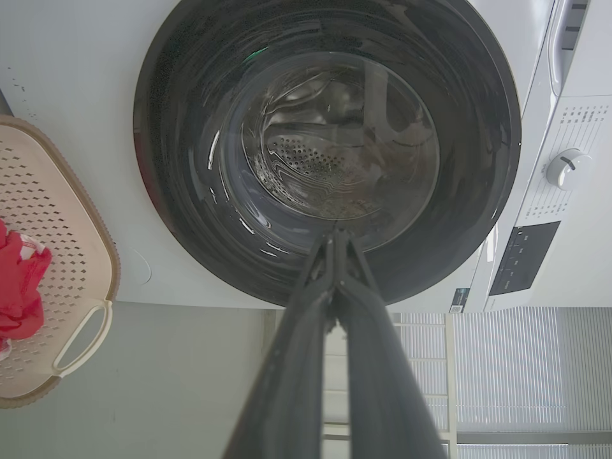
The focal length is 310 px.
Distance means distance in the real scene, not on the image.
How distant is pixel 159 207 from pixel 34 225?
194mm

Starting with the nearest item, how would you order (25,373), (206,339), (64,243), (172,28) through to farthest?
(172,28), (25,373), (64,243), (206,339)

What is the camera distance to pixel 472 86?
330mm

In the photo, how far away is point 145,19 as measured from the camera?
1.245ft

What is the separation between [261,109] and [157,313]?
2.200 feet

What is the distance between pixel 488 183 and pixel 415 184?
0.335ft

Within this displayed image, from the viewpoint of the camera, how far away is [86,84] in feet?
1.43

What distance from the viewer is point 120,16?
381 mm

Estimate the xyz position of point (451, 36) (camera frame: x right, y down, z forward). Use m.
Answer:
(0.153, -0.205, 0.309)

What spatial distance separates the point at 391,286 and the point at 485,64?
1.112 ft

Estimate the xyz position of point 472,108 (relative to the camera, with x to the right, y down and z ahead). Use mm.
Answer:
(194, -143, 344)

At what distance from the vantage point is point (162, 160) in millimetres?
444

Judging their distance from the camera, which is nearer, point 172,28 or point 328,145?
point 172,28

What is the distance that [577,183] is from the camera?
0.40 metres

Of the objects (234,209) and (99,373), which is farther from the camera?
(99,373)

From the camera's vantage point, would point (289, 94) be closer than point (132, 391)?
Yes

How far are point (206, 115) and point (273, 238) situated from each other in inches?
8.49

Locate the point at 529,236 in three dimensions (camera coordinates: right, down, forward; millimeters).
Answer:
(368, 12, 478)

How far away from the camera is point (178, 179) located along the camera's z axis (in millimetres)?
459

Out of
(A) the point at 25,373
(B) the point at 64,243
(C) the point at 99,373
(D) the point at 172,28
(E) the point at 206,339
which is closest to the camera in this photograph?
(D) the point at 172,28

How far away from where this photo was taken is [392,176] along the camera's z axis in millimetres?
469

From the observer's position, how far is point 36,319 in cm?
46.1

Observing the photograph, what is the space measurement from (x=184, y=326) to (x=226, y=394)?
0.47 metres
